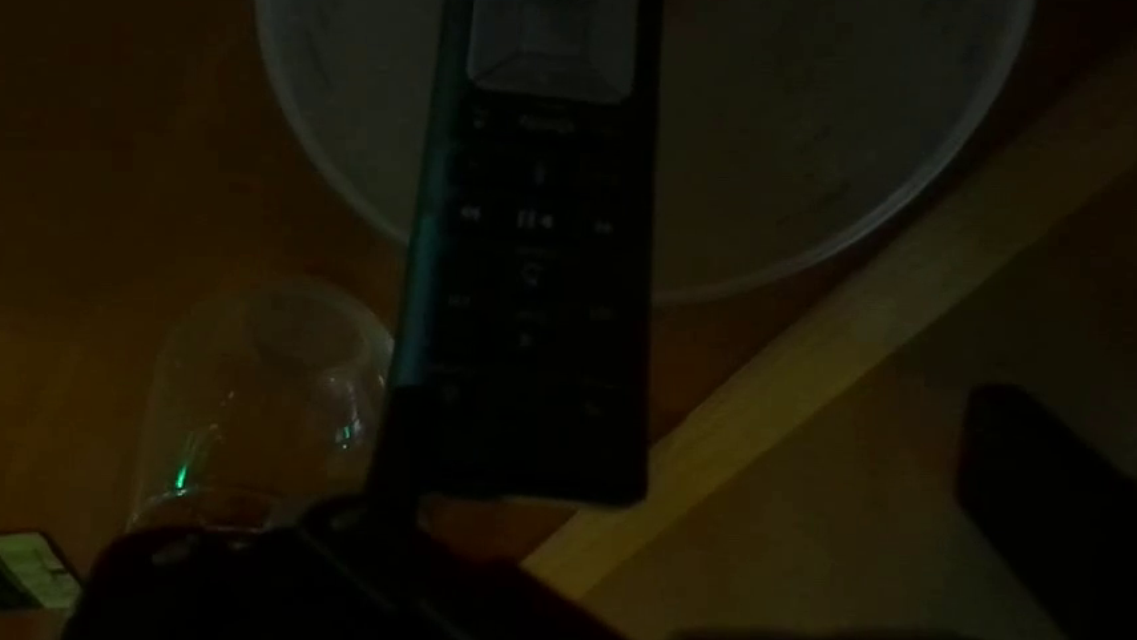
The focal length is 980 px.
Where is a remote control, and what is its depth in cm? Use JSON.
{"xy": [519, 366], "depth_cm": 18.4}
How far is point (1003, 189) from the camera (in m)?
0.310
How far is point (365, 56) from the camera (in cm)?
21.4
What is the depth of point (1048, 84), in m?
0.305
